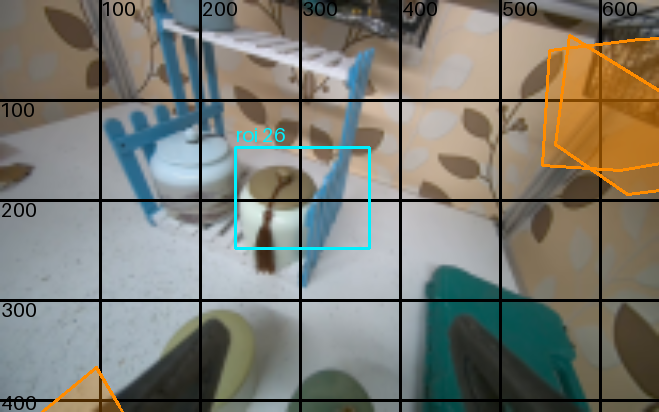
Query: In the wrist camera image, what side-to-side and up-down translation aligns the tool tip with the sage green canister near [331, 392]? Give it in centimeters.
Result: left 0.4, down 14.5
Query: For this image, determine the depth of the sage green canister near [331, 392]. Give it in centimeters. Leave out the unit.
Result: 20.5
